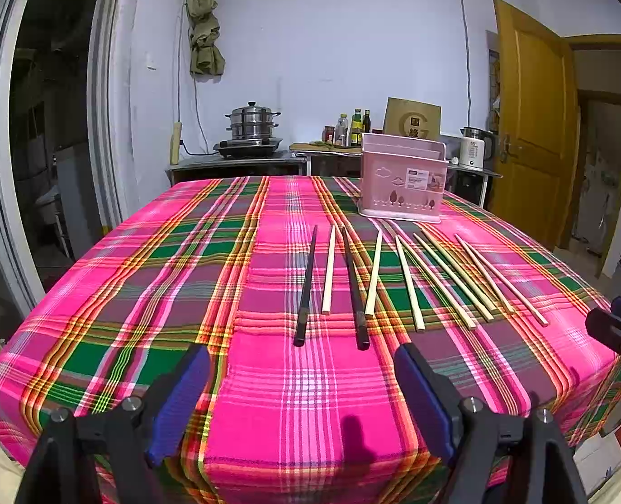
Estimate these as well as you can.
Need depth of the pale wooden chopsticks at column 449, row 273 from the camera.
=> 285 mm
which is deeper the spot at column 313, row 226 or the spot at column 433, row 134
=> the spot at column 433, row 134
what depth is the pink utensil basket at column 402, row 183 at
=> 428 mm
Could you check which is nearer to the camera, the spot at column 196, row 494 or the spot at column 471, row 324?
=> the spot at column 196, row 494
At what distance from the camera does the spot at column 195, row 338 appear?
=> 189 mm
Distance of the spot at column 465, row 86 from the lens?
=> 1460 mm
